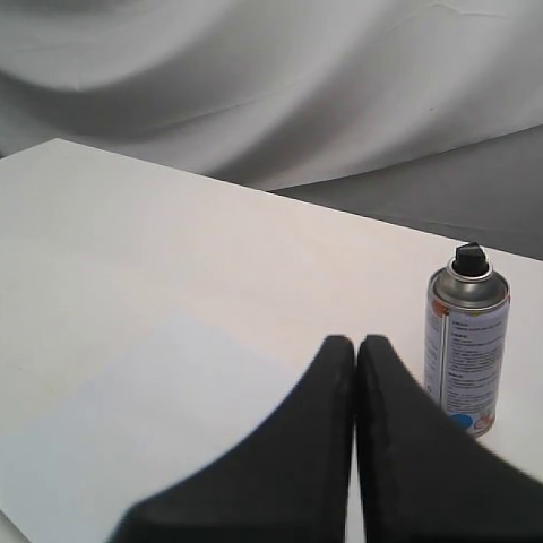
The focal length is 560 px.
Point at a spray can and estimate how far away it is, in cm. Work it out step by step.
Location: (465, 352)
Opposite edges: (426, 336), (504, 341)
Apparent size = √((504 − 426)² + (341 − 336)²) = 78 px
Real size ≈ 5.9 cm
Distance from the camera = focal length × real size ÷ apparent size = 560 × 5.9 ÷ 78 = 42.4 cm
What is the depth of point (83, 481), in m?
0.45
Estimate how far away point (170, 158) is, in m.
1.31
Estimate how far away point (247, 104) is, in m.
1.16
